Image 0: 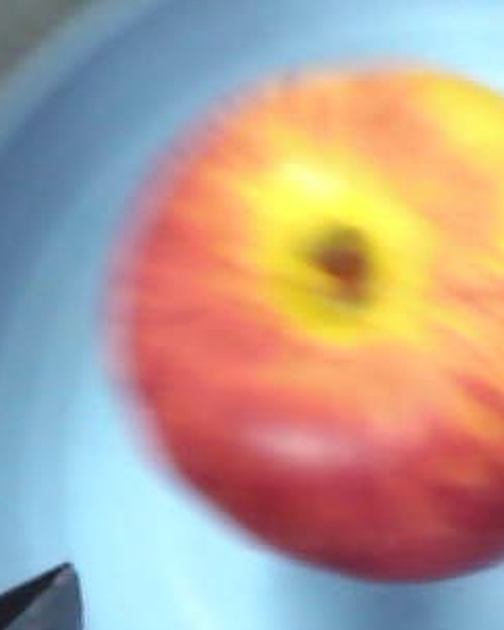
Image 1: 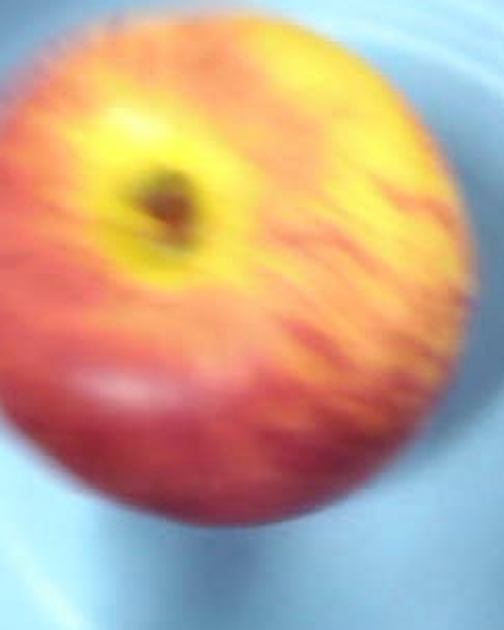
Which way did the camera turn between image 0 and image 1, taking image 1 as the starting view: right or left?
Left.
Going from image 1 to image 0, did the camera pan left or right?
Left.
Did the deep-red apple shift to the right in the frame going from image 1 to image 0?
Yes.
